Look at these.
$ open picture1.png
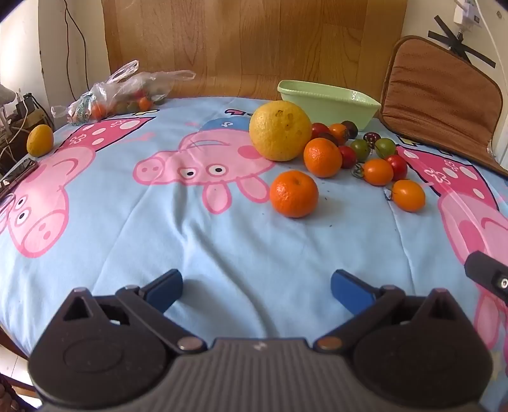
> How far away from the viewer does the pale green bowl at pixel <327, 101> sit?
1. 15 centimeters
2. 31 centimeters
2
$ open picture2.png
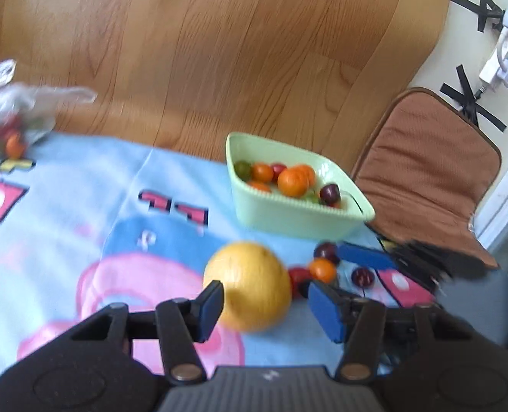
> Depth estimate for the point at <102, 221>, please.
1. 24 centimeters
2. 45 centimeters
1
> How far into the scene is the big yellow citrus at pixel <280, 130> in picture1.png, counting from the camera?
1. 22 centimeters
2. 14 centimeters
1
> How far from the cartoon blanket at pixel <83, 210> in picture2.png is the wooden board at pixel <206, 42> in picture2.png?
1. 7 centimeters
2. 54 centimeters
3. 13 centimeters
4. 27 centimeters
4
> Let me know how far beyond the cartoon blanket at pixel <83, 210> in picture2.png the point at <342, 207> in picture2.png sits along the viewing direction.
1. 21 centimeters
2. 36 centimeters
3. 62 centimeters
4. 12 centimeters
4
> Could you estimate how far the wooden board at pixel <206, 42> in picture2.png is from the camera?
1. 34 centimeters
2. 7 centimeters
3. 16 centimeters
1
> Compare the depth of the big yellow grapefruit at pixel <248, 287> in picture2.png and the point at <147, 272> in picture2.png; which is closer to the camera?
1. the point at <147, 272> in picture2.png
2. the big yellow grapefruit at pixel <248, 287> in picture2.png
2
